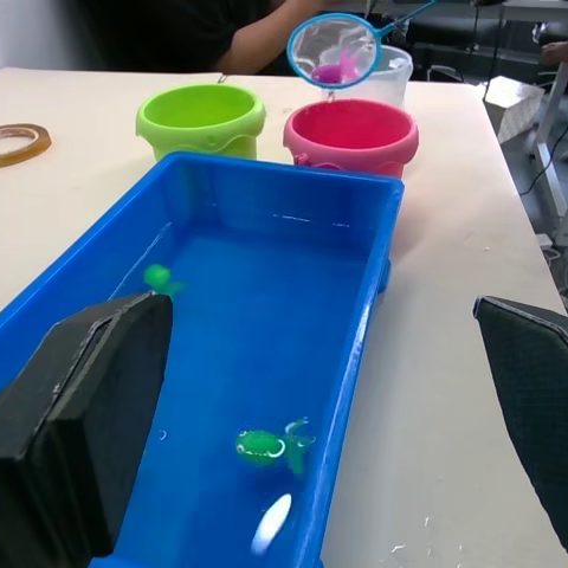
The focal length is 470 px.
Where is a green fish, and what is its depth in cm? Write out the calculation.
Position in the image: (263, 449)
Edges: (243, 431), (306, 448)
Span in pixels = √((306 − 243)² + (448 − 431)²) = 65 px
True span ≈ 3.1 cm
Distance from the camera = focal length × true span ÷ span in pixels = 470 × 3.1 ÷ 65 = 22.4 cm
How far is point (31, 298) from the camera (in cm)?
22.8
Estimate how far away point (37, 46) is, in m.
0.815
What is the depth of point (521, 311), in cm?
8.5
